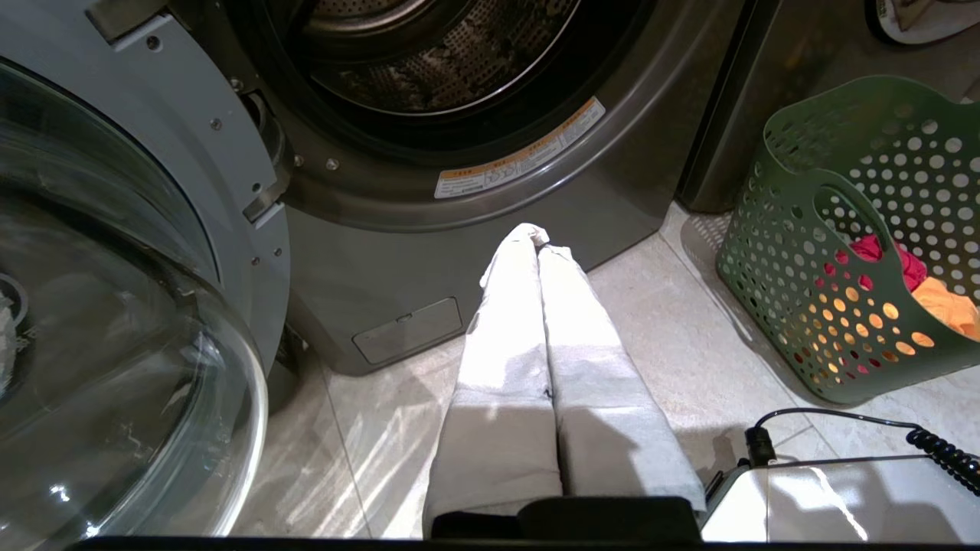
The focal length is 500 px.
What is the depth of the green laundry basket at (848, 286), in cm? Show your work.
Physical span ≈ 46.8 cm
Edge pixels: (848, 83), (848, 402)
Span in pixels = 402 − 83 = 319 px
Distance from the camera = focal length × physical span / span in pixels = 500 × 46.8 / 319 = 73.4 cm
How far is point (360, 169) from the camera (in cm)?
54.7
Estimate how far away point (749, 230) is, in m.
0.77
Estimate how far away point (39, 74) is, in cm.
24.0
